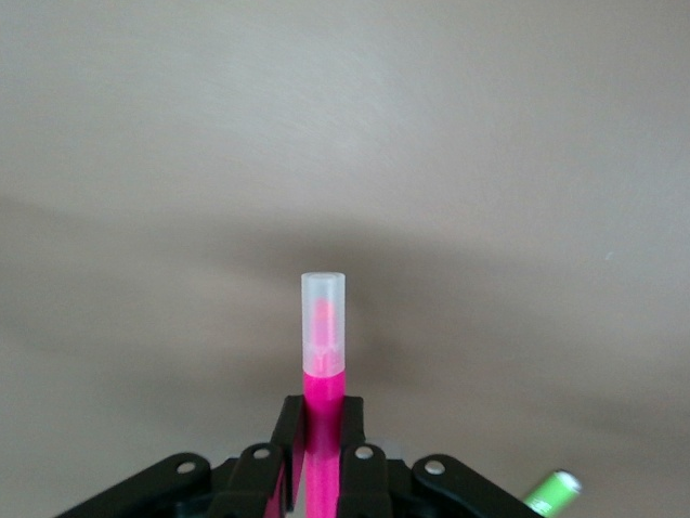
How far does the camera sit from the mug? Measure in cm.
Not visible
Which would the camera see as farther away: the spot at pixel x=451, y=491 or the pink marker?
The pink marker
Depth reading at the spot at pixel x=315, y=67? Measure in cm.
23.5 cm
